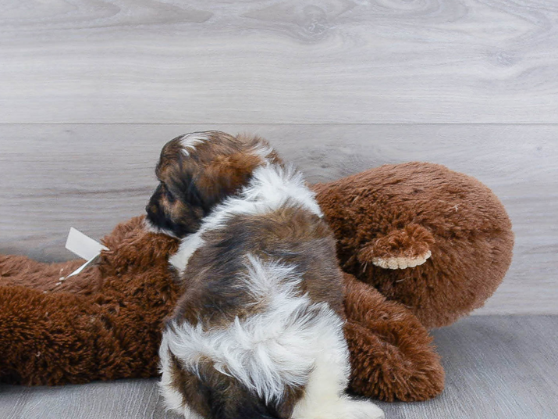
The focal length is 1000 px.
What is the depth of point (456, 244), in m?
0.834
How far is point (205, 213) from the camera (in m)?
0.794
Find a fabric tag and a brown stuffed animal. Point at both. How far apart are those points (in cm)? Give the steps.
Fabric tag: pixel (83, 249), depth: about 91.5 cm
Brown stuffed animal: pixel (134, 289), depth: about 84.7 cm
Offset in the image plane: about 6.4 cm
Depth offset = 91.5 - 84.7 = 6.8 cm
Distance = sqrt(offset in the image plane^2 + depth offset^2) = sqrt(6.4^2 + 6.8^2) = 9.3 cm
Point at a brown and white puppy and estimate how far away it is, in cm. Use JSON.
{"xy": [252, 295], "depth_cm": 75.0}
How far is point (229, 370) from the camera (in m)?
0.731
